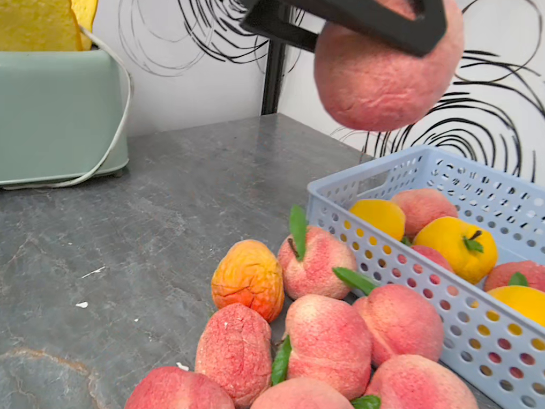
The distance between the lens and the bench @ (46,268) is 34 centimetres.
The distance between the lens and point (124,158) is 52 centimetres.
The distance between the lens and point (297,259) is 35 centimetres.
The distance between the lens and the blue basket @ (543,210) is 47 centimetres.
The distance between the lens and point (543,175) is 59 centimetres.
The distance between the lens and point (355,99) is 19 centimetres.
